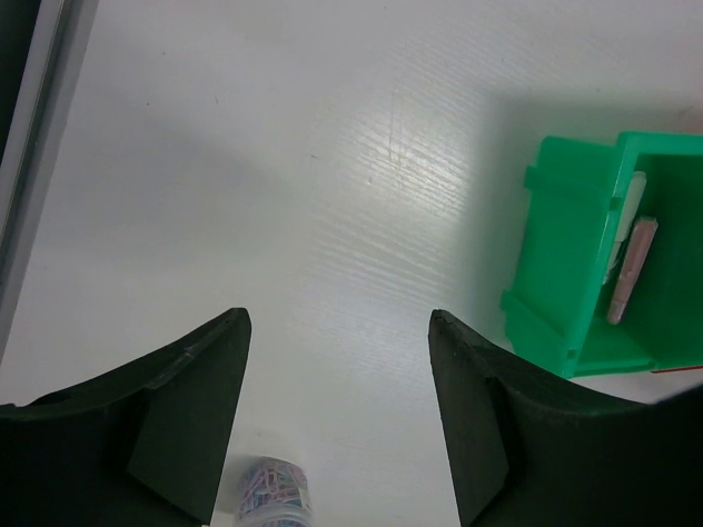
How far back from the lens is the surface at (267, 403)?
A) 0.569 m
B) 0.306 m
-> B) 0.306 m
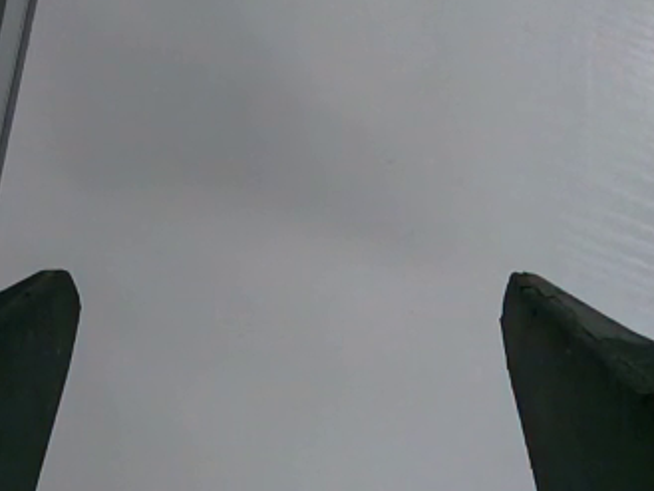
How far back from the lens is the surface at (635, 72)?
A) 0.143 m
B) 0.233 m
-> B) 0.233 m
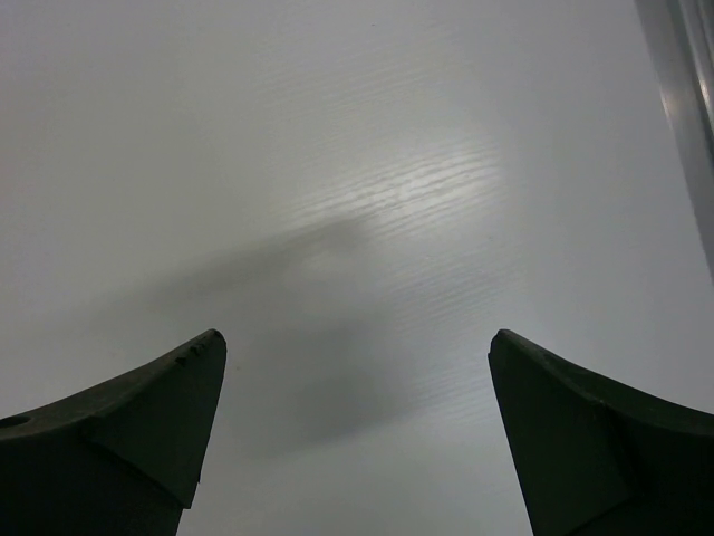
How far back from the lens is the surface at (552, 28)?
A) 0.518 m
B) 0.264 m
C) 1.992 m
D) 1.015 m
-> B) 0.264 m
